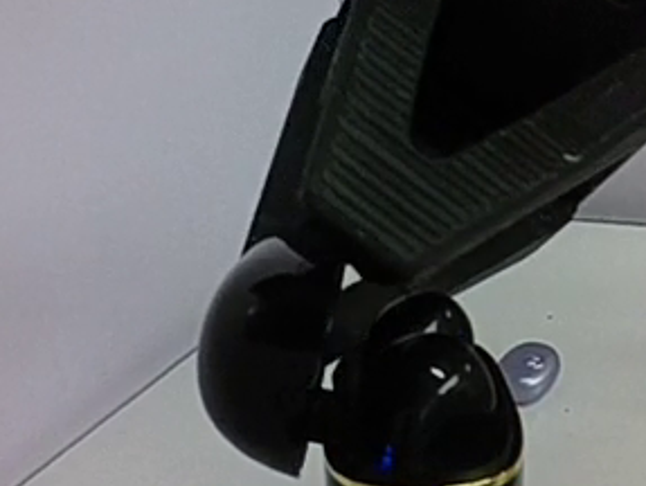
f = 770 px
1. Is the surface at (539,284) or is the surface at (32,104) the farther one from the camera?
surface at (539,284)
2. Calculate the distance from the surface at (100,318) to the surface at (264,451). (in centimetres) Just the number.
66.6
3. Taking depth into account, what's the distance between the surface at (406,194) and the surface at (539,284) (centimetres)? Just the number.
70.8
4. Estimate how far from the lens the surface at (100,106) is. (in centimetres) Just the number.
68.5
5. Please tell me the depth of the surface at (176,365) as seen from the camera. (in centimetres) Just the number.
79.5
